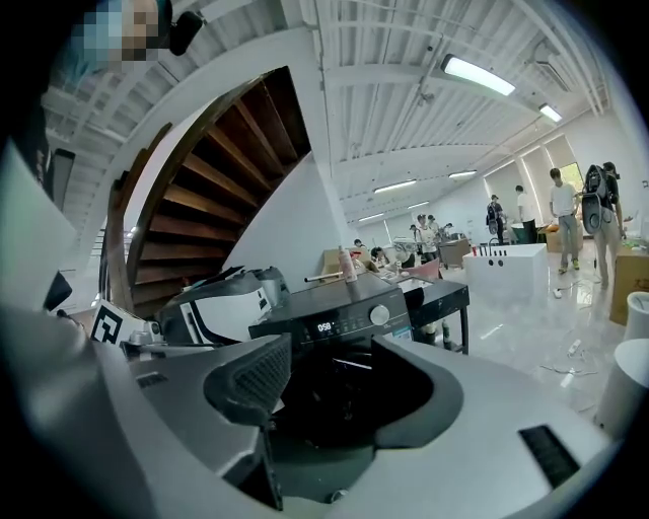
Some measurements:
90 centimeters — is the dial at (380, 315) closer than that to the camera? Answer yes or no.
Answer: Yes
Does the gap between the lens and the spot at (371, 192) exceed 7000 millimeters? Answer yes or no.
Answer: No
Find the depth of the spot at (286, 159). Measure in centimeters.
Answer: ~178.6 centimeters
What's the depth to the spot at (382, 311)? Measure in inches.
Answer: ~18.3 inches
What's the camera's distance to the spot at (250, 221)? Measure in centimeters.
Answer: ~193.1 centimeters
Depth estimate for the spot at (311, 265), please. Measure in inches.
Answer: ~79.1 inches
